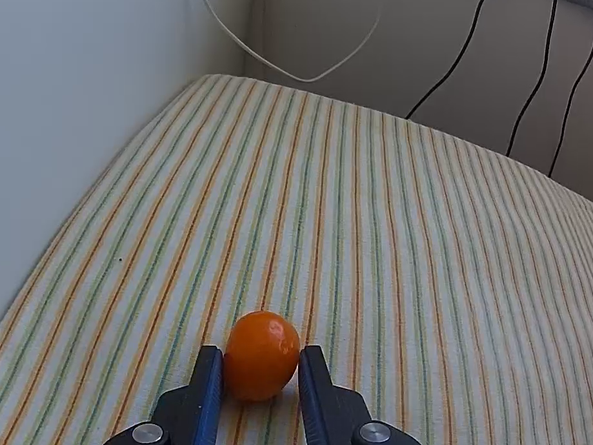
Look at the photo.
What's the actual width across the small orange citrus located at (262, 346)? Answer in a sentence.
It measures about 2.1cm.
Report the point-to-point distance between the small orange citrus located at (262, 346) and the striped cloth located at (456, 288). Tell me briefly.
Best guess: 10.3cm.
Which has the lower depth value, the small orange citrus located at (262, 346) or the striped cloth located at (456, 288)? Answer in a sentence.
It's the small orange citrus.
